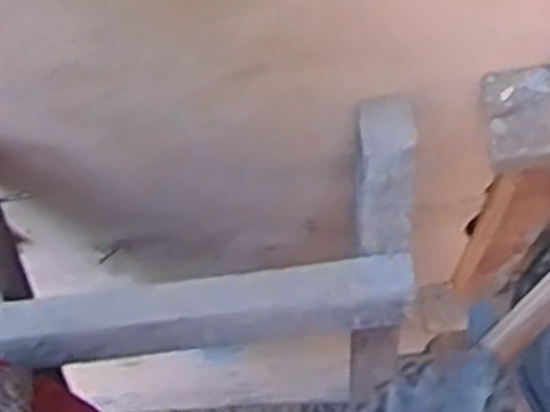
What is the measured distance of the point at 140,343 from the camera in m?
0.735

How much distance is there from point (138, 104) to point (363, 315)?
24.8cm

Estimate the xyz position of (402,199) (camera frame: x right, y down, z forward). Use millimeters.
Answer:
(93, -5, 676)

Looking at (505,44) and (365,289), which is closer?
(505,44)

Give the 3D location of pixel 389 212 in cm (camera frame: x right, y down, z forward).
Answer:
(8.5, 0.5, 69.0)

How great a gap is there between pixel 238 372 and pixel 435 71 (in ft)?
4.606

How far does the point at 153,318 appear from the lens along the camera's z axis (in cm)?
72.7

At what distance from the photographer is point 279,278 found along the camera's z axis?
726 mm

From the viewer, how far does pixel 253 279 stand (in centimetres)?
73.1

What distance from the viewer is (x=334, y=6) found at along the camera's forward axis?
549 mm

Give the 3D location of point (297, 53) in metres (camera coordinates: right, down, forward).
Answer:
(0.014, -0.098, 0.598)

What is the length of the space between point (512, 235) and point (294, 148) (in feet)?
1.037

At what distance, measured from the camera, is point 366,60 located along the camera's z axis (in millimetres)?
617

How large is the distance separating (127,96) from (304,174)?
0.700 feet

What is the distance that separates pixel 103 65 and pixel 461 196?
1.470 ft

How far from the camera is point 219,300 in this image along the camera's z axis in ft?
2.391

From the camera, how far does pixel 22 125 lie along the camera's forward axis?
25.89 inches

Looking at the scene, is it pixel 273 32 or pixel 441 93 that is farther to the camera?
pixel 441 93

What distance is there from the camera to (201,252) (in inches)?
38.05

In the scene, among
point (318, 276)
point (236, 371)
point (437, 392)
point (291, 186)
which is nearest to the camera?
point (437, 392)

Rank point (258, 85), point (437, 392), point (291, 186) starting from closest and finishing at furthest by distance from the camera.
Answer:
point (437, 392) → point (258, 85) → point (291, 186)

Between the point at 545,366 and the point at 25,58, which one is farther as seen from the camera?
the point at 545,366

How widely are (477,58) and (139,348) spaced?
340 mm
